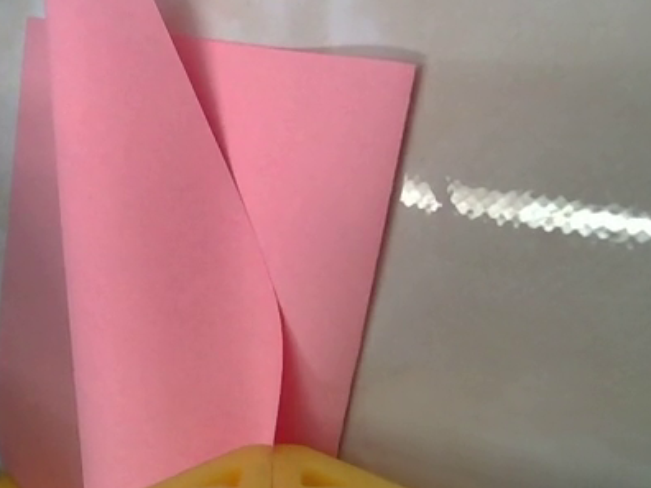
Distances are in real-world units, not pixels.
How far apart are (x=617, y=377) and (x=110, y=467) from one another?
0.279 ft

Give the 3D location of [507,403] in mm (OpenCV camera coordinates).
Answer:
(21, 19, 77)

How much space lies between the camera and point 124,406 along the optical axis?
0.355 ft

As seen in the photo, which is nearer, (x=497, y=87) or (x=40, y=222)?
(x=497, y=87)

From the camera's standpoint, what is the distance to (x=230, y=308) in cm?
9.7

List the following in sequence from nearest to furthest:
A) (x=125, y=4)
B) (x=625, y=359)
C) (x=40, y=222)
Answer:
(x=625, y=359), (x=125, y=4), (x=40, y=222)

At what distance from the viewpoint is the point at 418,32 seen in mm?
80

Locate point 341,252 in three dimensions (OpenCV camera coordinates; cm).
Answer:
(0.2, 0.1, 8.7)

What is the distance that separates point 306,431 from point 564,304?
1.58 inches

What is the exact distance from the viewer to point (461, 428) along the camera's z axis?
8.1cm

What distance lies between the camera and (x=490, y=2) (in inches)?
2.96

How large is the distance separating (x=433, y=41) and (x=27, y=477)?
0.414 ft

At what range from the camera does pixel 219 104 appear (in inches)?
3.85

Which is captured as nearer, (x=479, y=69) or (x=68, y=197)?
(x=479, y=69)

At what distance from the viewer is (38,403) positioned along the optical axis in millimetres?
135

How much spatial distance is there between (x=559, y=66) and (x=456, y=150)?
14mm

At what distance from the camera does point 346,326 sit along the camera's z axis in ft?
0.289

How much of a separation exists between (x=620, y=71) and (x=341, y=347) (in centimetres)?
4.7

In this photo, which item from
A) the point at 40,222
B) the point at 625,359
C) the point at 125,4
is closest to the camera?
the point at 625,359

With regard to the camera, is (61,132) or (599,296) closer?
(599,296)

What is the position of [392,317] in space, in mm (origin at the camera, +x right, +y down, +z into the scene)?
(8, 10, 85)

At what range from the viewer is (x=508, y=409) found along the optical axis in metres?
0.077

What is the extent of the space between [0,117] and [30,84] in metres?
0.014
